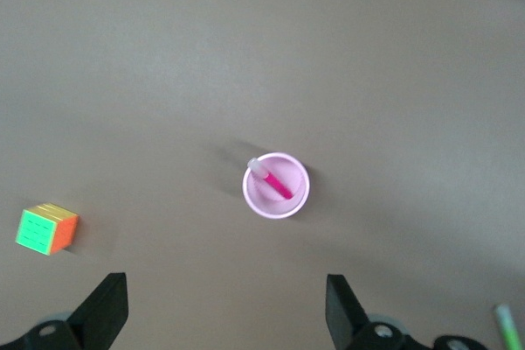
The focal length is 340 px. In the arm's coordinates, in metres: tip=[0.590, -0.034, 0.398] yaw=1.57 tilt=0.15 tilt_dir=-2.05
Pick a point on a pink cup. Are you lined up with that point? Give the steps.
Pink cup: at (264, 199)
Spot straight below the gripper: (273, 200)
Offset right in the image ~ -0.014 m
Offset up in the image ~ 0.001 m
Image right, in the arm's axes = (cos(yaw), sin(yaw)) = (cos(1.57), sin(1.57)) = (0.001, 1.000)
Image up, in the arm's axes = (-sin(yaw), cos(yaw)) = (-1.000, 0.001)
Move = offset right * image right + offset up * image up = -0.014 * (0.001, 1.000) + 0.001 * (-1.000, 0.001) = (-0.001, -0.014) m
New position = tip + move = (0.590, -0.034) + (-0.001, -0.014) = (0.589, -0.048) m
Distance to move = sqrt((-0.001)**2 + (-0.014)**2) = 0.014 m
Lined up (within 0.02 m)? 0.014 < 0.02, so yes
